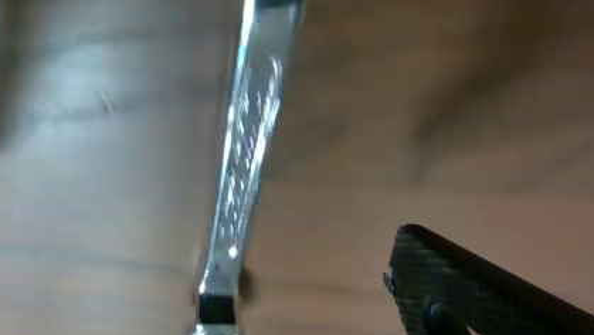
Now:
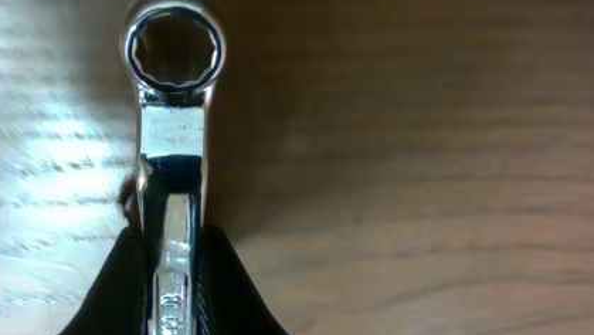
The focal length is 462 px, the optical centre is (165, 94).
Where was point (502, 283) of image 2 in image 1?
[548, 71]
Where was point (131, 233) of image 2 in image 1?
on the gripper
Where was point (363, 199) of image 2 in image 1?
out of view
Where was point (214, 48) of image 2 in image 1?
out of view
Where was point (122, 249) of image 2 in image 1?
on the gripper
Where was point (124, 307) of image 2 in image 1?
on the gripper
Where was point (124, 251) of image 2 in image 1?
on the gripper
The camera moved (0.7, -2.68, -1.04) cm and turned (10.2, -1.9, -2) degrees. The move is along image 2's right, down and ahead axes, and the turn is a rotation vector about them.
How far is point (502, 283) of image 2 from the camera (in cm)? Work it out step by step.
Same point in image 1: (548, 71)
Lens distortion: small
Without the rotation = (548, 71) rotated by (-10.2, 1.9, 2) degrees = (578, 168)
Shift in y = 168 - 283 = -115 px
Pixels from centre = 168 - 94 = 74 px
Depth = (focal length * move down - pixels from centre * move ahead) / shift = (462 * (-2.68) - 74 * (-1.04)) / (-115) = (-1238.16 - (-76.96)) / (-115) = -1161.2 / (-115) = 10.1 cm
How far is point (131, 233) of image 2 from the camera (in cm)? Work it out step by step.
Same point in image 1: it moves with the camera, so can't triangulate
Depth: about 9.0 cm
